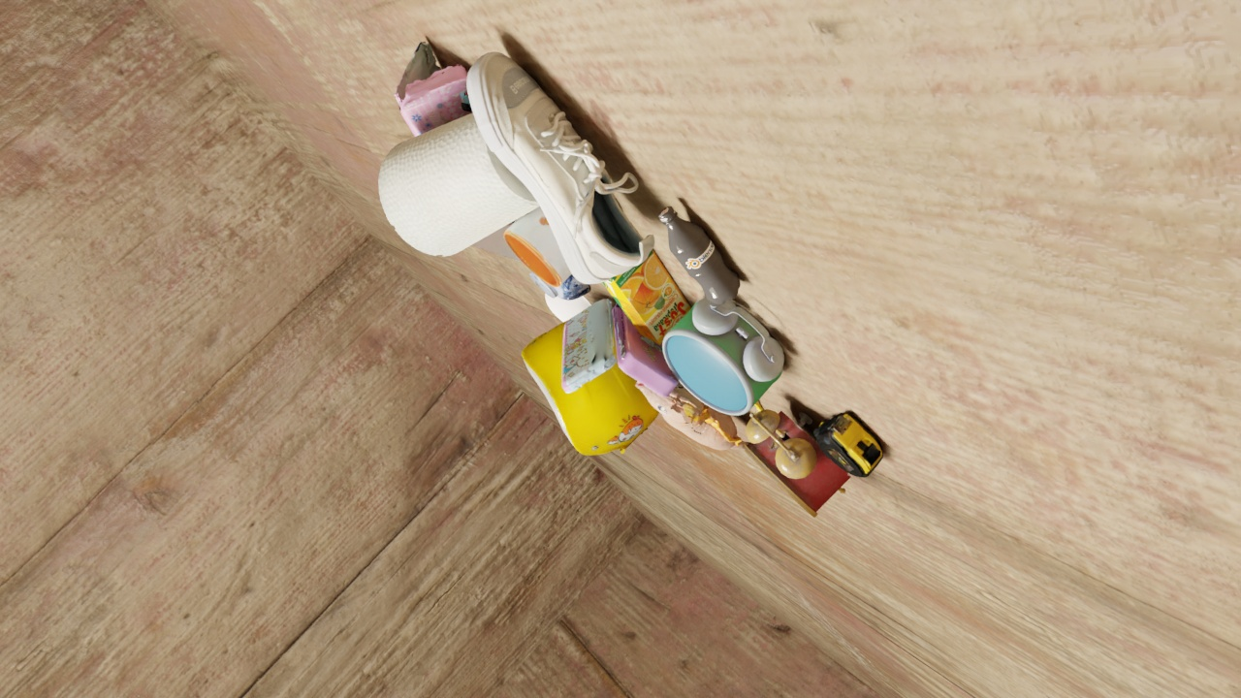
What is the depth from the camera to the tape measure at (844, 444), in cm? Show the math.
Edges: (823, 420), (873, 470)
Physical span across the view ≈ 7.6 cm
Span in the image = sqrt((873 - 823)^2 + (470 - 420)^2) = 71 px
Focal length ≈ 890 px
Distance = focal length * physical span / span in the image = 890 * 7.6 / 71 = 95.3 cm
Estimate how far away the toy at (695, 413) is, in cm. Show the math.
Edges: (636, 385), (741, 444)
Physical span across the view ≈ 15.8 cm
Span in the image = sqrt((741 - 636)^2 + (444 - 385)^2) = 120 px
Distance = focal length * physical span / span in the image = 890 * 15.8 / 120 = 117.2 cm
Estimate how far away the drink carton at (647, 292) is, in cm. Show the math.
Edges: (615, 276), (661, 342)
Physical span across the view ≈ 9.2 cm
Span in the image = sqrt((661 - 615)^2 + (342 - 276)^2) = 80 px
Distance = focal length * physical span / span in the image = 890 * 9.2 / 80 = 102.3 cm
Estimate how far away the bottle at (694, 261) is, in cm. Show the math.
Edges: (665, 208), (732, 301)
Physical span across the view ≈ 10.8 cm
Span in the image = sqrt((732 - 665)^2 + (301 - 208)^2) = 115 px
Distance = focal length * physical span / span in the image = 890 * 10.8 / 115 = 83.6 cm
